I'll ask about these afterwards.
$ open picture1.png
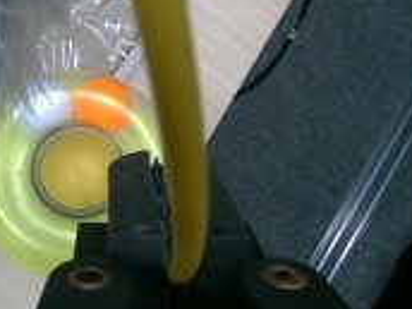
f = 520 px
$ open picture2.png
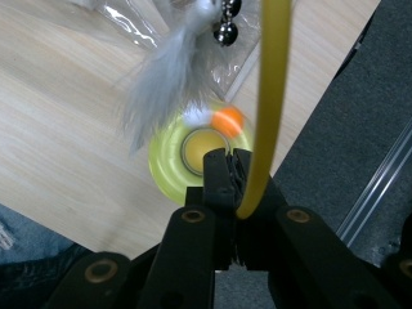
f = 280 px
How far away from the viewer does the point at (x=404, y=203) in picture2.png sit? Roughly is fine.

~1.1 meters

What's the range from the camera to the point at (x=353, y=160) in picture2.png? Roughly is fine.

~1.1 meters

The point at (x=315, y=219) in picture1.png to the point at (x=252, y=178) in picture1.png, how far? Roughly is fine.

~0.2 meters

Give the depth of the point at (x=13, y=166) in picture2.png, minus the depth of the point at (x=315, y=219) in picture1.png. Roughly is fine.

-1.0 meters

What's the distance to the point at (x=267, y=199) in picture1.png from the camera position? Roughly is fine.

~1.3 meters

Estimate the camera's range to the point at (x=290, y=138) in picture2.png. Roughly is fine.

~0.4 meters

